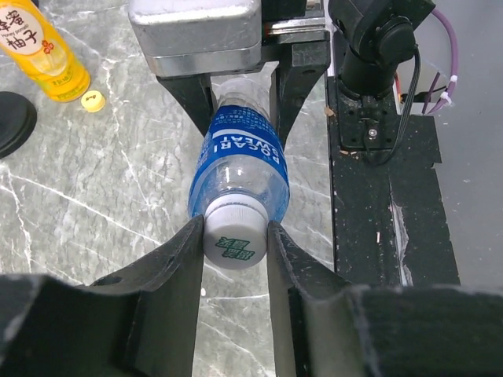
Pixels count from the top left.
After a left-right flip of the picture, where would the small yellow cap located at [93, 101] sit relative to the white cap located at [236, 217]: left or right?
A. left
B. right
=> B.
If the wrist camera were rolled a full turn about its viewing axis before the shot, which side of the bottle located at [30, 39] would the white cap located at [236, 217] appear on, left or right?
A. right
B. left
=> A.
Cutting away the image from the bottom up, is the small yellow cap located at [93, 101] gone before the bottle located at [30, 39]?
A. yes
B. no
=> A.
To blur out the bottle located at [30, 39] for privacy, which half of the image should I blur, right or left?
A. right
B. left
=> B.
If the camera focused exactly on the white cap located at [236, 217], would the bottle located at [30, 39] be blurred because it lies behind the focus or in front of the focus?
A. behind the focus
B. in front of the focus
=> A.
